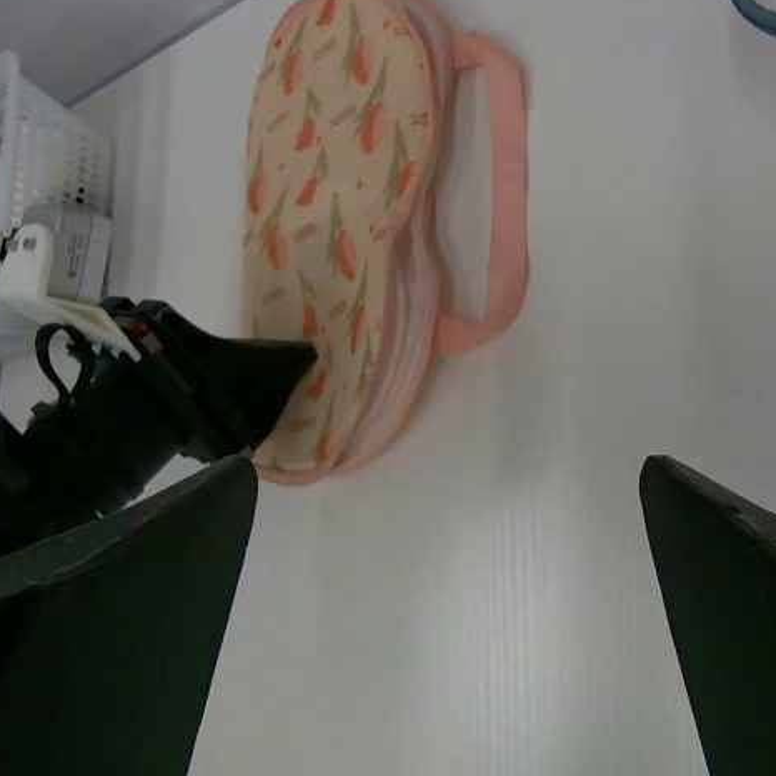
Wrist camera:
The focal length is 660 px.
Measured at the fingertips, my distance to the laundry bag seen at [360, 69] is 0.320 m.
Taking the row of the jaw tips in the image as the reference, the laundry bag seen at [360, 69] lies above it.
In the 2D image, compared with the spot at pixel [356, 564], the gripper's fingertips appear higher.
